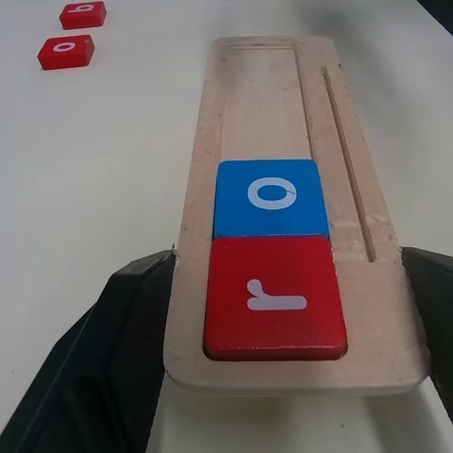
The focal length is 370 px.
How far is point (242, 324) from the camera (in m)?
0.08
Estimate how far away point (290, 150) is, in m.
0.13
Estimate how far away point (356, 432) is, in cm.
9.0
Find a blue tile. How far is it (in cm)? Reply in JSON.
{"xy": [264, 197], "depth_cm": 10.8}
